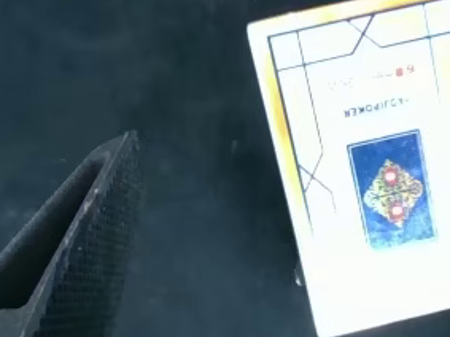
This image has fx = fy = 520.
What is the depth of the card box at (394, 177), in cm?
14.9
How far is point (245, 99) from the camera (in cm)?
15.6
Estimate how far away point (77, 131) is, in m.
0.155
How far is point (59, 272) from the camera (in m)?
0.081
